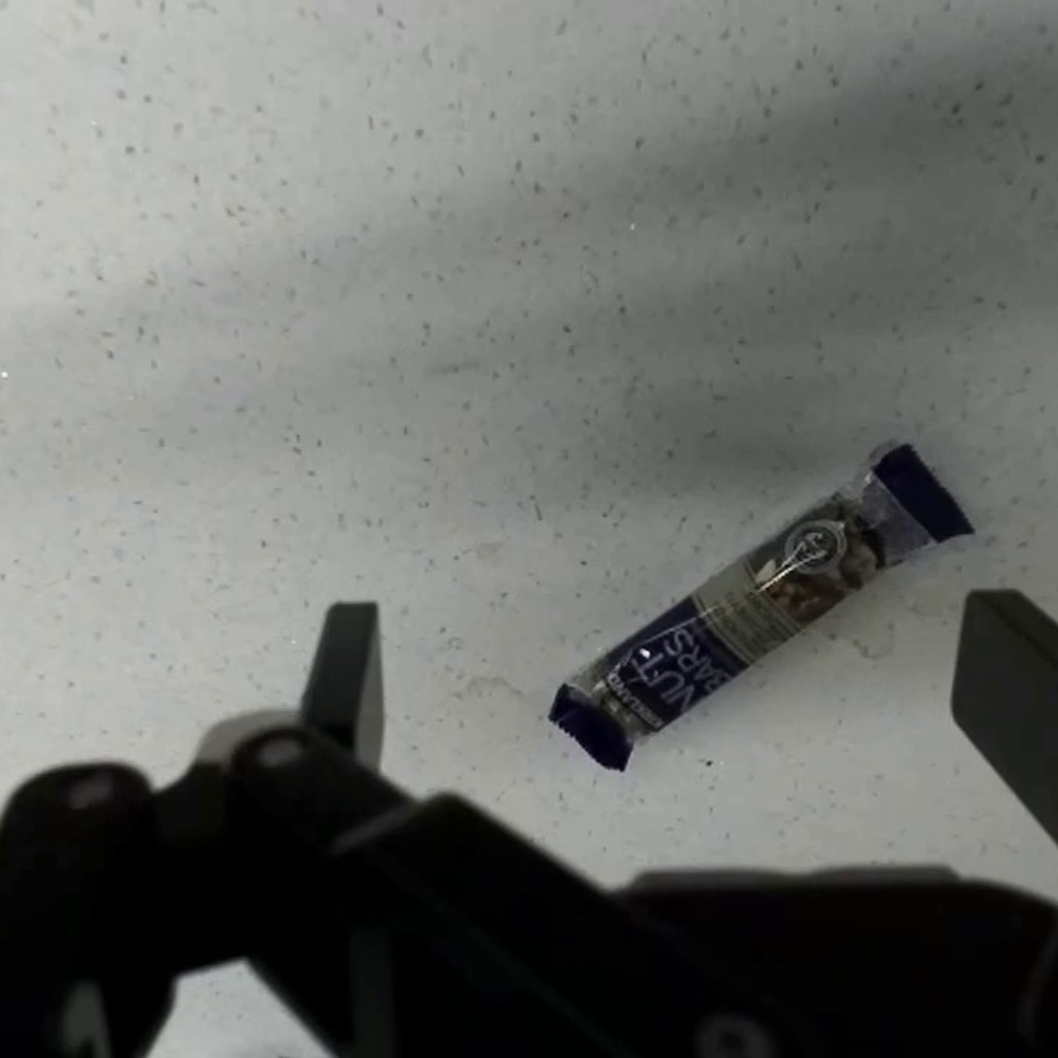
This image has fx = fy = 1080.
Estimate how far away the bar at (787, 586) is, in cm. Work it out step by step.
Physical size ≈ 15.8 cm
Endpoints: (570, 735), (939, 483)
Size in pixels = √((939 - 570)² + (735 - 483)²) = 447 px
Depth = focal length · physical size / size in pixels = 1080 · 15.8 / 447 = 38.2 cm
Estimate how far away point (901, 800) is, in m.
0.44
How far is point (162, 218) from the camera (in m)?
0.33
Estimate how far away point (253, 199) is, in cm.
32.8
